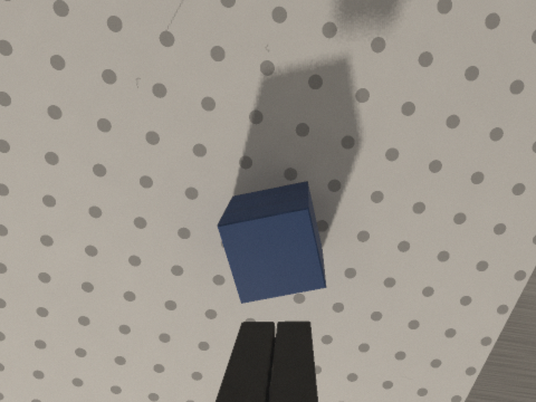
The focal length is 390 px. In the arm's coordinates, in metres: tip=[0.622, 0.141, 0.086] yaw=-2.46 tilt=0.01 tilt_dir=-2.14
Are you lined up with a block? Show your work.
Block: pixel (273, 242)
Going straight down, the gripper lands at: (282, 286)
Gap right in the picture ~ -0.003 m
Gap up in the picture ~ 0.018 m
Picture right, in the arm's axes = (cos(yaw), sin(yaw)) = (cos(-2.46), sin(-2.46)) = (-0.777, -0.630)
Picture up, in the arm's axes = (-sin(yaw), cos(yaw)) = (0.630, -0.777)
Move = gap right * picture right + gap up * picture up = -0.003 * (-0.777, -0.630) + 0.018 * (0.630, -0.777) = (0.014, -0.012) m
New position = tip + move = (0.622, 0.141) + (0.014, -0.012) = (0.636, 0.129) m
Distance to move = sqrt(0.014**2 + (-0.012)**2) = 0.018 m
Lined up (within 0.02 m)? 0.018 < 0.02, so yes
